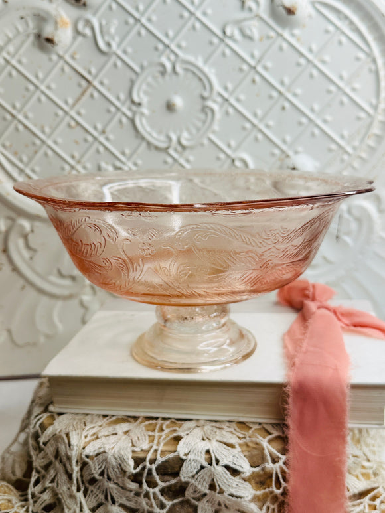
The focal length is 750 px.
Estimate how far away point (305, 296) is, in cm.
62.1
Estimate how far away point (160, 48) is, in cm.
66.8
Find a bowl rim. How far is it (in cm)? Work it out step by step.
Location: (233, 205)
Endpoints: (18, 192), (374, 189)
Size in pixels = sqrt((374 - 18)**2 + (192 - 189)**2) = 356 px
True size ~ 22.3 cm
Distance = focal length * true size / size in pixels = 750 * 22.3 / 356 = 47.0 cm
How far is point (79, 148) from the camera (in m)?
0.697
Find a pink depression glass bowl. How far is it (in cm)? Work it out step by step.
Location: (192, 246)
Endpoints: (65, 246), (320, 243)
Size in pixels = sqrt((320 - 65)**2 + (246 - 243)**2) = 255 px
True size ~ 16.9 cm
Distance = focal length * true size / size in pixels = 750 * 16.9 / 255 = 49.7 cm
